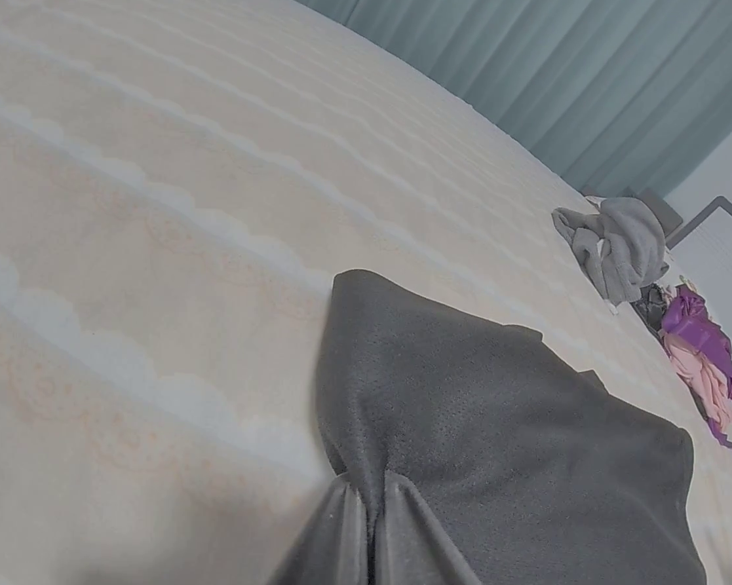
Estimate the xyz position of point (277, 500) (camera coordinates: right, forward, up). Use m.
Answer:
(-0.026, 0.087, -0.060)

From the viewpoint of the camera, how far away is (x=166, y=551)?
6.4 cm

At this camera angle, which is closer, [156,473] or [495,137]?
[156,473]

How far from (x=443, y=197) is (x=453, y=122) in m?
0.41

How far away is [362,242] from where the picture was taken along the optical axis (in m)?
0.19

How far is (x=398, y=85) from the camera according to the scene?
23.49 inches

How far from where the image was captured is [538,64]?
3.830ft

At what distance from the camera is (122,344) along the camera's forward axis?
0.09m

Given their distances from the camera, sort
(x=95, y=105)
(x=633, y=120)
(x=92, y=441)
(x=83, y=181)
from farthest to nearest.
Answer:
(x=633, y=120)
(x=95, y=105)
(x=83, y=181)
(x=92, y=441)

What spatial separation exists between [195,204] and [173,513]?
12.5cm

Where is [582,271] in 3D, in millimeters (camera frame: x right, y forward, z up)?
(291, 412, 30)

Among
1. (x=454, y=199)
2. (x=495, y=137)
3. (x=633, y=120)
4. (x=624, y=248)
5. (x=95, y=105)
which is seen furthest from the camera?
(x=633, y=120)

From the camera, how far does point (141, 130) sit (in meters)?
0.16

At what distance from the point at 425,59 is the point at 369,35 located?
0.845 ft

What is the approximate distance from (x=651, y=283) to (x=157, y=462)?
737mm

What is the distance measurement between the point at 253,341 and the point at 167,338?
0.03m

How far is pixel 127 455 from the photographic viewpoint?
0.07 metres

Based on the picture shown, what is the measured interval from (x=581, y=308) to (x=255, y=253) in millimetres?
327

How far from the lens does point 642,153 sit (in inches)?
49.88

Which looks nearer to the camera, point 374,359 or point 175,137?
point 374,359

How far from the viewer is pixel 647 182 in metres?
1.34

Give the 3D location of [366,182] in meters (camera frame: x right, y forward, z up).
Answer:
(0.000, 0.241, 0.080)

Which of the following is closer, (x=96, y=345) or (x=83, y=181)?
(x=96, y=345)
